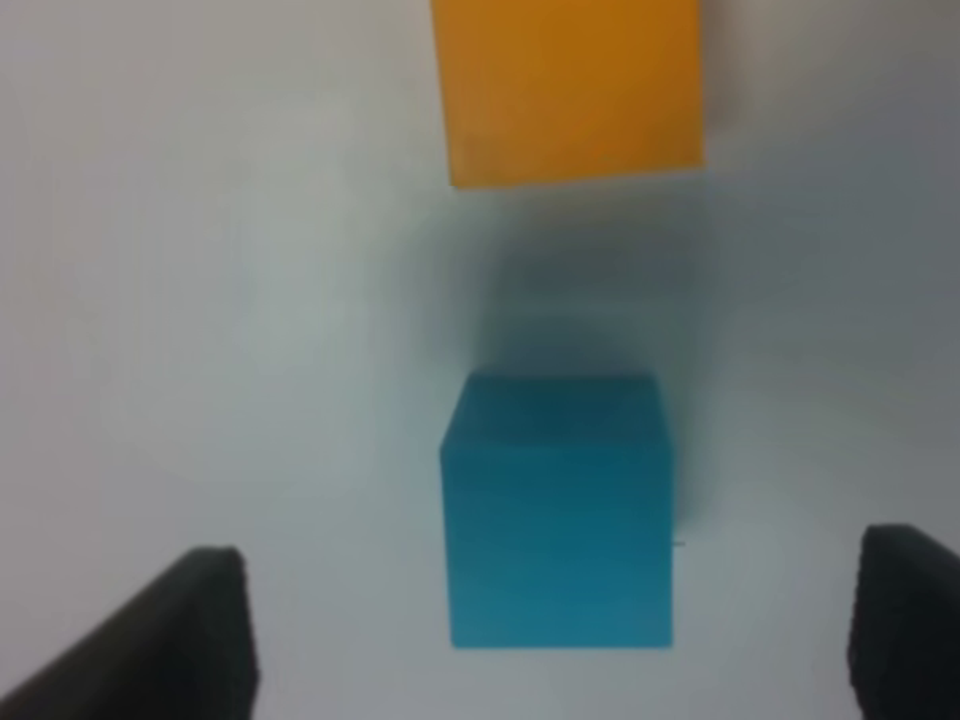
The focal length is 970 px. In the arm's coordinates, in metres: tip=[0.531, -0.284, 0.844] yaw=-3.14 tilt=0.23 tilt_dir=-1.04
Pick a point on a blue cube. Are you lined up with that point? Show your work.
Blue cube: at (557, 507)
Spot straight below the gripper: (549, 453)
Error right in the picture ≈ 0.001 m
Error up in the picture ≈ -0.010 m
Picture right, in the arm's axes = (cos(yaw), sin(yaw)) = (cos(-3.14), sin(-3.14)) = (-1.000, -0.002)
Picture up, in the arm's axes = (-sin(yaw), cos(yaw)) = (0.002, -1.000)
Move = error right · picture right + error up · picture up = 0.001 · (-1.000, -0.002) + (-0.010) · (0.002, -1.000) = (-0.001, 0.010) m
Goal = tip + move = (0.531, -0.284) + (-0.001, 0.010) = (0.530, -0.274) m
Distance to move = √((-0.001)² + 0.010²) = 0.010 m
Lined up (within 0.02 m)? 0.010 < 0.02, so yes
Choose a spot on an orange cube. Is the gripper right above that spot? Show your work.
Orange cube: at (563, 62)
Spot straight below the gripper: (549, 453)
Error right in the picture ≈ 0.001 m
Error up in the picture ≈ 0.066 m
Picture right, in the arm's axes = (cos(yaw), sin(yaw)) = (cos(-3.14), sin(-3.14)) = (-1.000, -0.002)
Picture up, in the arm's axes = (-sin(yaw), cos(yaw)) = (0.002, -1.000)
Move = error right · picture right + error up · picture up = 0.001 · (-1.000, -0.002) + 0.066 · (0.002, -1.000) = (-0.001, -0.066) m
Goal = tip + move = (0.531, -0.284) + (-0.001, -0.066) = (0.530, -0.350) m
Distance to move = √((-0.001)² + (-0.066)²) = 0.066 m
Lined up (within 0.02 m)? 0.066 ≥ 0.02, so no
